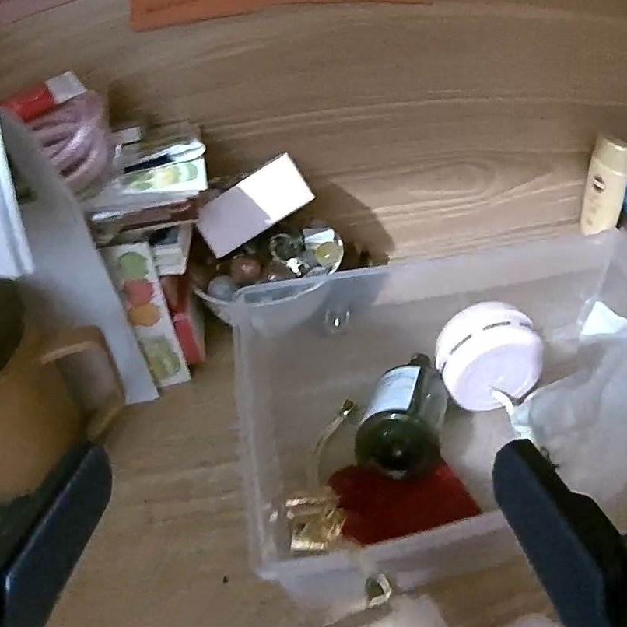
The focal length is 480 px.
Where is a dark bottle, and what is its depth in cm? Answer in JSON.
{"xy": [401, 427], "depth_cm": 20.9}
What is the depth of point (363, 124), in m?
0.338
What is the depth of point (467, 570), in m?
0.193
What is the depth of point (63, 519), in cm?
7.9
